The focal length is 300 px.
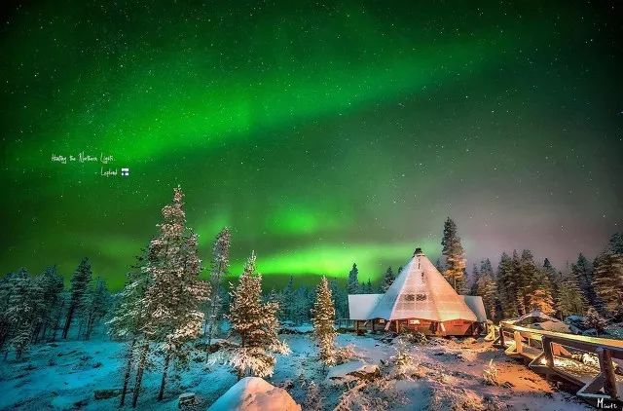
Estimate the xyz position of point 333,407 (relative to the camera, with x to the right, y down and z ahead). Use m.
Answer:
(0.97, 8.95, 13.26)

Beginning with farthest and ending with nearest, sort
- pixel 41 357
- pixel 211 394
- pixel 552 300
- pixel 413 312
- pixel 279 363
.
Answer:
pixel 552 300 → pixel 41 357 → pixel 413 312 → pixel 279 363 → pixel 211 394

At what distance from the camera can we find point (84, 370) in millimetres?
36469

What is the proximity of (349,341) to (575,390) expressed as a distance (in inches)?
965

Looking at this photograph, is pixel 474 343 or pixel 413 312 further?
pixel 413 312

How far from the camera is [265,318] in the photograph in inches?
760

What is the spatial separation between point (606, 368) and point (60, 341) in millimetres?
80600

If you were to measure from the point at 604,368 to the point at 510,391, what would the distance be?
377 cm

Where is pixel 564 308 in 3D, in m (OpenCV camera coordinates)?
(50.28, 20.44, 59.53)

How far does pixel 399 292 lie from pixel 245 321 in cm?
2437

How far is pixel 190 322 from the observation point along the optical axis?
20891mm

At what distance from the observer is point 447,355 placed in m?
21.3

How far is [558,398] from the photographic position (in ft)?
35.2

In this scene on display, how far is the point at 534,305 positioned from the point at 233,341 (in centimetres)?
5154

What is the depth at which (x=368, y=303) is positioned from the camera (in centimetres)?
4191

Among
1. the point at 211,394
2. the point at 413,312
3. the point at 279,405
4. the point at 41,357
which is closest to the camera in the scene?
the point at 279,405

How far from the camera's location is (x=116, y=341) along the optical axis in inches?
2237

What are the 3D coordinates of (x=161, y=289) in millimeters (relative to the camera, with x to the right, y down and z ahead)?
(-10732, 6008, 21344)

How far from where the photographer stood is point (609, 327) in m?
38.2

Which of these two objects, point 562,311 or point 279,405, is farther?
point 562,311

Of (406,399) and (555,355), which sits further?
(555,355)

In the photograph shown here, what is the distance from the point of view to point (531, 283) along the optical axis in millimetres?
50219

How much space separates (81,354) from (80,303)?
1939 centimetres
